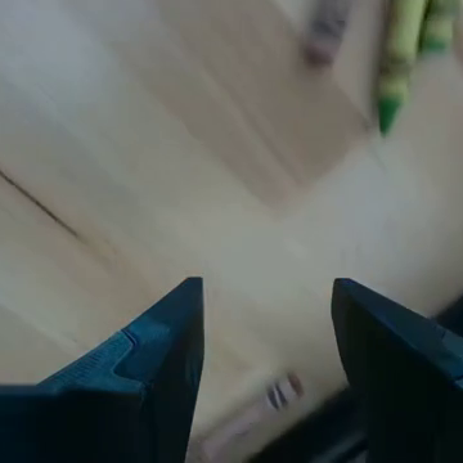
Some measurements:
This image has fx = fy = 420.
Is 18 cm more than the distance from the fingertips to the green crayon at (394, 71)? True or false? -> true
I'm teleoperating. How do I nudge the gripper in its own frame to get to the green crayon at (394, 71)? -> right 4.1 cm / up 5.6 cm / forward 5.2 cm
